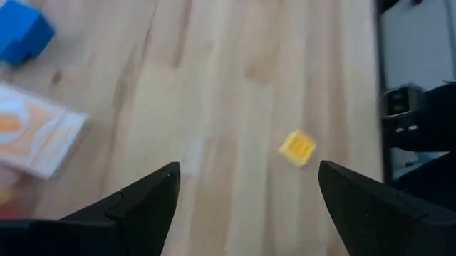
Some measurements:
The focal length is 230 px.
On which side of the small yellow block at (298,146) does the gripper appear in the picture, right or left? Return JSON. -> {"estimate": "left"}
Gripper needs to line up with the blue four-stud block at (26,29). Right or left? Return JSON. -> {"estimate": "left"}
If the gripper moves 10 inches forward, will its fingertips overshoot the small yellow block at (298,146)? Return JSON. -> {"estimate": true}
To reach the blue four-stud block at (26,29), which vertical direction in the picture must the small yellow block at (298,146) travel? Return JSON. -> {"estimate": "up"}
